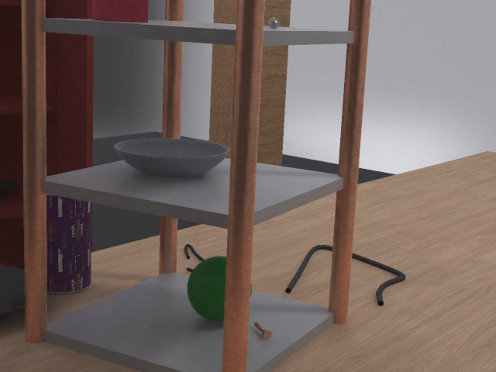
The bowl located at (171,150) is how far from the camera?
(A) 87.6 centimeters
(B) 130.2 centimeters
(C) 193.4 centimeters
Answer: A
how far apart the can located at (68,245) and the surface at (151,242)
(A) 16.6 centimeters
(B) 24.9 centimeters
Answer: B
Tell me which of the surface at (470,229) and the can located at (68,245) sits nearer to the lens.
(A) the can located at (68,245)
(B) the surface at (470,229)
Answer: A
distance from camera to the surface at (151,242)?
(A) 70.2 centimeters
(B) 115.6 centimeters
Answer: B
